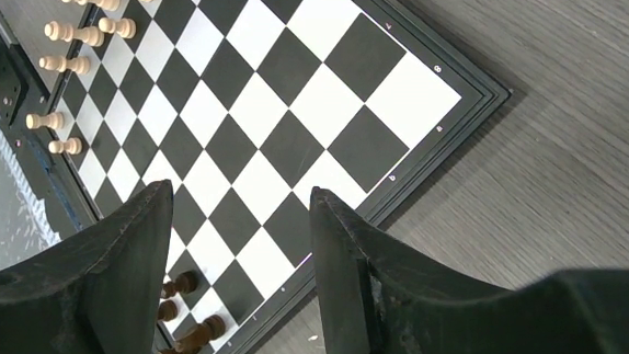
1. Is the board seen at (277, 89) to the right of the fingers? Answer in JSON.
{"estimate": true}
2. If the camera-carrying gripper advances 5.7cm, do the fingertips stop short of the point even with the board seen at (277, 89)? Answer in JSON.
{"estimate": true}
